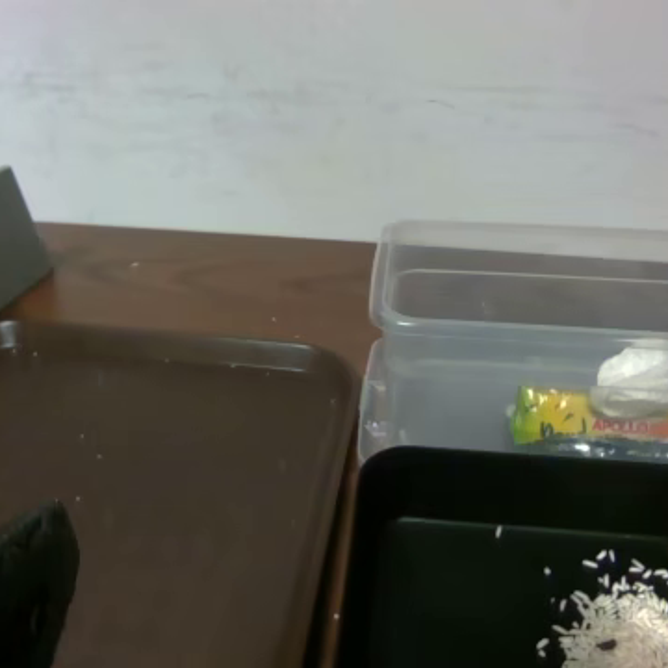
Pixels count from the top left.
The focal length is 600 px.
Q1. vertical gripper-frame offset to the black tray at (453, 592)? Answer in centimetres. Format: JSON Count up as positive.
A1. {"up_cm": -15.2}

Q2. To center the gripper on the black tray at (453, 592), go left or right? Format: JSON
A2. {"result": "right"}

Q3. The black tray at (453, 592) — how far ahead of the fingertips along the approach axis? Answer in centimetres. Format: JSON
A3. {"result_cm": 12.9}

